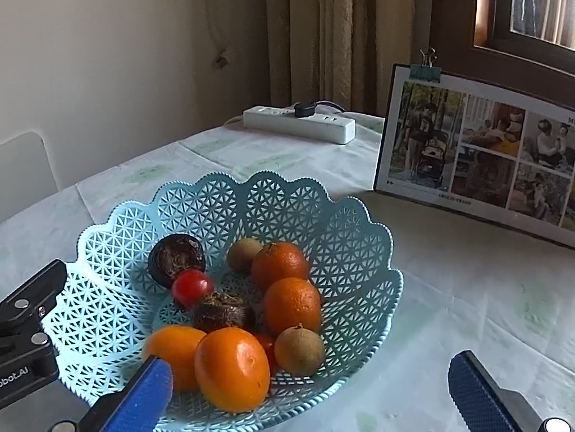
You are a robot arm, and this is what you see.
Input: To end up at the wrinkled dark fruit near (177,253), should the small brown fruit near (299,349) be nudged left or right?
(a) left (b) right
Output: (a)
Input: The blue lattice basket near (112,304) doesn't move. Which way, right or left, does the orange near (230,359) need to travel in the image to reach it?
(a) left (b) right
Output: (a)
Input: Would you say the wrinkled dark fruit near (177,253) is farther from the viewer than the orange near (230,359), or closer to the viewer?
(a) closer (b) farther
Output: (b)
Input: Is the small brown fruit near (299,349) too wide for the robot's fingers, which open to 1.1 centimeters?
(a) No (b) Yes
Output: (b)
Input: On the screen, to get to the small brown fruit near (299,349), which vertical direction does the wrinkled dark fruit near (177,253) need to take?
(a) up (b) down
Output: (b)
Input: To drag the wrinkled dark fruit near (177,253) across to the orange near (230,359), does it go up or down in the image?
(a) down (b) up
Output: (a)
